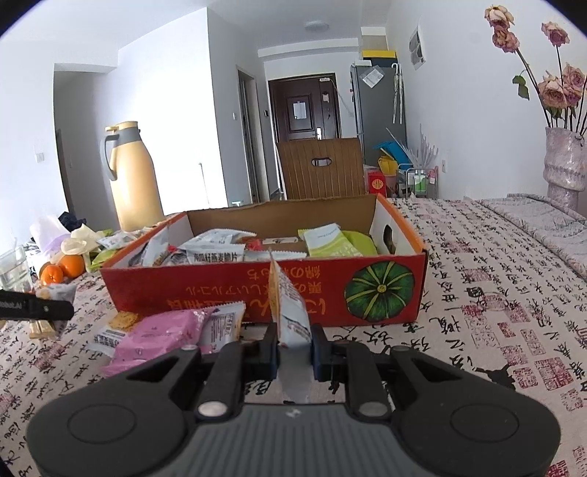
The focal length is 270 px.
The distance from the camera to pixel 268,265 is 214 mm.
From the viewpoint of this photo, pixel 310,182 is 1194 mm away.
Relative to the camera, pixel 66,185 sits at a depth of 3008 mm.
